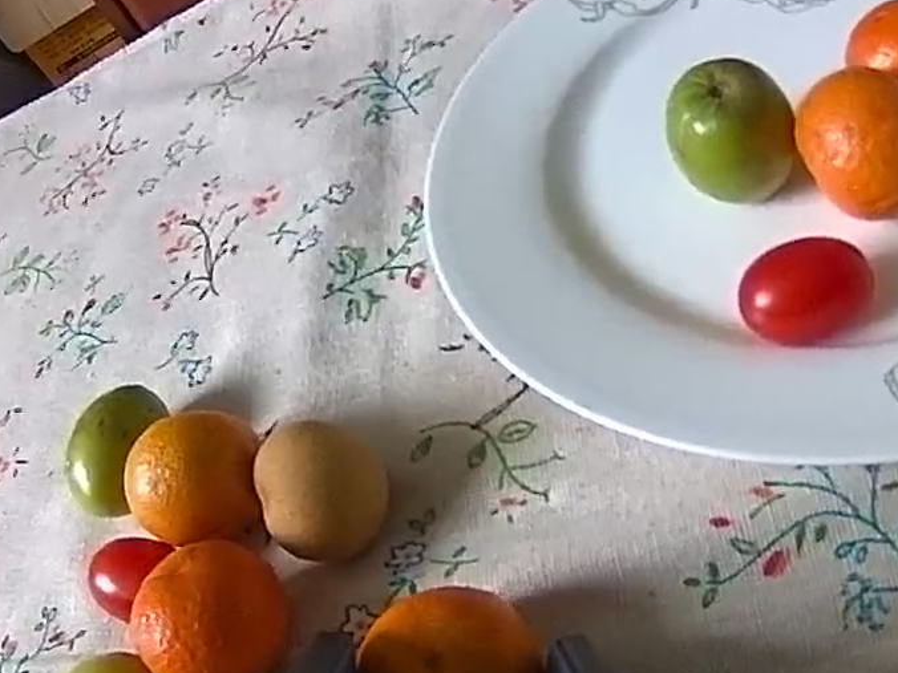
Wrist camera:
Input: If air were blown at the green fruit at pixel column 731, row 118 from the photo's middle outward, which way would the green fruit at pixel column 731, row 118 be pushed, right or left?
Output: right
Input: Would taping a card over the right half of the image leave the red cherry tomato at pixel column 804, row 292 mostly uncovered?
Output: no
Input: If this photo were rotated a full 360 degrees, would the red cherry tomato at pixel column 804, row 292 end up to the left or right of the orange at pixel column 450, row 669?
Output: right
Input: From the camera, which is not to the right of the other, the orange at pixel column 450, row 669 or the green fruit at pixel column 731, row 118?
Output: the orange
